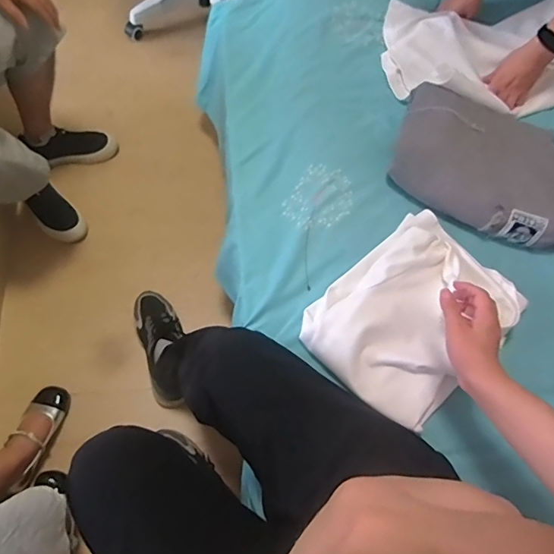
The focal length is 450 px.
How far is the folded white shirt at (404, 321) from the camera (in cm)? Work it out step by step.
Edge pixels: (466, 250), (345, 386)
Real size: about 30.4 cm
Size in pixels = sqrt((466 - 345)^2 + (386 - 250)^2) = 182 px
Depth = focal length * real size / size in pixels = 450 * 30.4 / 182 = 75.2 cm
